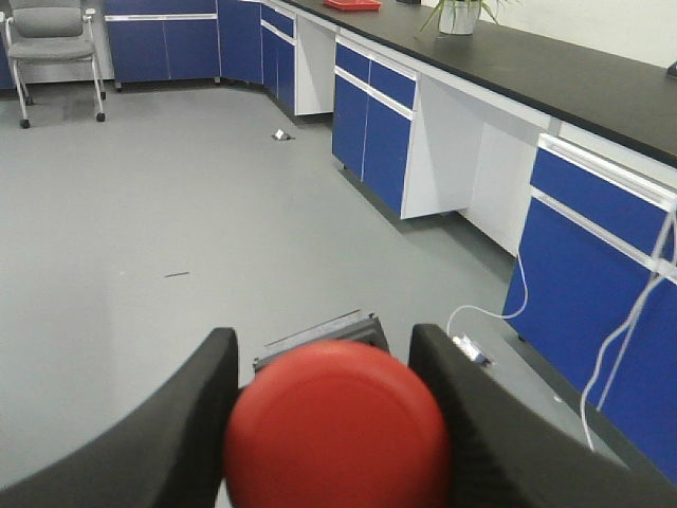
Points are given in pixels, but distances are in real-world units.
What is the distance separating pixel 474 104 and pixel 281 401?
7.090 ft

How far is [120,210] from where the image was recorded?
2.381 meters

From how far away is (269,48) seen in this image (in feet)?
12.396

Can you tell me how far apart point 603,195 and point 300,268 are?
1.109m

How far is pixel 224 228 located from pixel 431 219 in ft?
3.097

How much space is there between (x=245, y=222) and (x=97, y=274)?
652mm

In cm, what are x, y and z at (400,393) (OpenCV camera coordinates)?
(1.3, 2.8, 9.2)

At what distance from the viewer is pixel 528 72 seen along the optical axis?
1647 mm

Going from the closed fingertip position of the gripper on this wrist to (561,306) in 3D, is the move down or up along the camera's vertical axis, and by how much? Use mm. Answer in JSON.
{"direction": "down", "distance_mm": 177}

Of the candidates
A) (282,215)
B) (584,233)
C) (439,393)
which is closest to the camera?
(439,393)

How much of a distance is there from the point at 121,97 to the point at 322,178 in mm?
2011

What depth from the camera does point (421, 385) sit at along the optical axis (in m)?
0.080

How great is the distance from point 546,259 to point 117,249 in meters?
1.584

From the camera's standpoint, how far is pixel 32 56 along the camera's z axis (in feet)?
10.424

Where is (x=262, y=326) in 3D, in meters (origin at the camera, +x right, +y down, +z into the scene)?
(-0.207, 0.310, 1.694)

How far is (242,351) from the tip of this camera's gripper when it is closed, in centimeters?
147.3

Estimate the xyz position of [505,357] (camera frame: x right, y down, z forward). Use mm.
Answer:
(558, 396, 1646)

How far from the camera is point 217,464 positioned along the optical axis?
0.309 feet

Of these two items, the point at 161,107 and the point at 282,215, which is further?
the point at 161,107

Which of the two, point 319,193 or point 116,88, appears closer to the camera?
point 319,193

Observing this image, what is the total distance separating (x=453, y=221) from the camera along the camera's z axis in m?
2.303

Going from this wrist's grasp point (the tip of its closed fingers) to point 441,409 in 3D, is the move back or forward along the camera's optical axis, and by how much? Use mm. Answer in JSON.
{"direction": "back", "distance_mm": 24}

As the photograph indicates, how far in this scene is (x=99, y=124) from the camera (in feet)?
11.094

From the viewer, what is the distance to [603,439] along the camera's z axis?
1413mm

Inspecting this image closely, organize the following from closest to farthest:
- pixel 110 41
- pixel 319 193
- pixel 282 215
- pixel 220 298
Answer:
pixel 220 298 < pixel 282 215 < pixel 319 193 < pixel 110 41

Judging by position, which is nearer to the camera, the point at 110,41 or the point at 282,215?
the point at 282,215

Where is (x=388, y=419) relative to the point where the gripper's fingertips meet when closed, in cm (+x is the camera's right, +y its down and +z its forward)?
(1.0, 0.2, -3.0)
